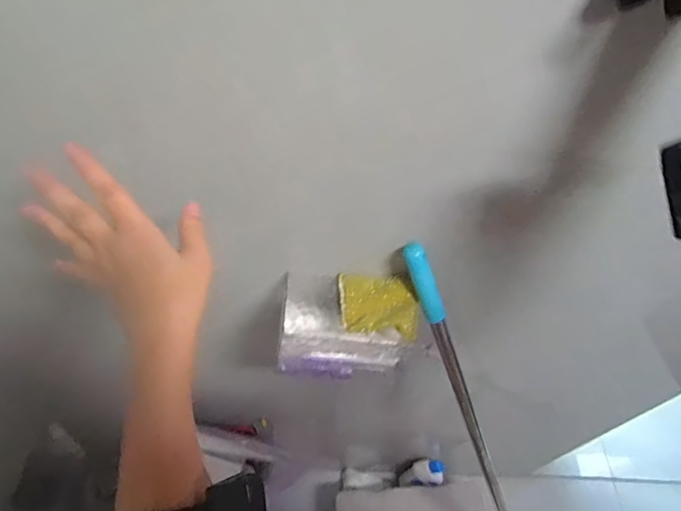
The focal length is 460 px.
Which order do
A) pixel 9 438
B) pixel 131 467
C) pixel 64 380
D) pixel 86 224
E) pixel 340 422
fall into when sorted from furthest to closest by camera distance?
pixel 340 422
pixel 64 380
pixel 9 438
pixel 86 224
pixel 131 467

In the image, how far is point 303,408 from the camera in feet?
4.424

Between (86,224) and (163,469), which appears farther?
(86,224)

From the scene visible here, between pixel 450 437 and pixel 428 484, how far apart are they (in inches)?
5.55

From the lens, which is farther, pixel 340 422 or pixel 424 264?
pixel 340 422

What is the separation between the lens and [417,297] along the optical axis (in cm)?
57.1

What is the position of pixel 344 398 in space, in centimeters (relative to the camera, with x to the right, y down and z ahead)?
(1.1, 41.9, 134.9)

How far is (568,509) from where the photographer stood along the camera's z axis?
1.406 metres

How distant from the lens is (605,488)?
1.434 meters

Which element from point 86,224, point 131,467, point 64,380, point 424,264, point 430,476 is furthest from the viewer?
point 430,476

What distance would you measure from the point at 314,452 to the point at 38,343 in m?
0.789

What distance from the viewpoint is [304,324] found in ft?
1.741

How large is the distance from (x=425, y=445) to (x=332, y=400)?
291 mm

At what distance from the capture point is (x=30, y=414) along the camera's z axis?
88.1cm

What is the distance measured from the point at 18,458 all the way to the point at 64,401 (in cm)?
13.1

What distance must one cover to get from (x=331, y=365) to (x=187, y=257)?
0.311 m

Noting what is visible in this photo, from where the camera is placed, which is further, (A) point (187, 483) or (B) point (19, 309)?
(B) point (19, 309)

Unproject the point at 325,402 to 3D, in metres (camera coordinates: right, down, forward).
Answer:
(-0.044, 0.432, 1.350)

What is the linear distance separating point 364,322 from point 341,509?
2.678 ft

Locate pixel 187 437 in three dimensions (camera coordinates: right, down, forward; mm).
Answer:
(-108, 128, 324)

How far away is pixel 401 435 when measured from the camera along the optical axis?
1327 millimetres

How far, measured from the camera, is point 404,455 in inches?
52.16

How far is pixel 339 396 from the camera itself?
1349 mm
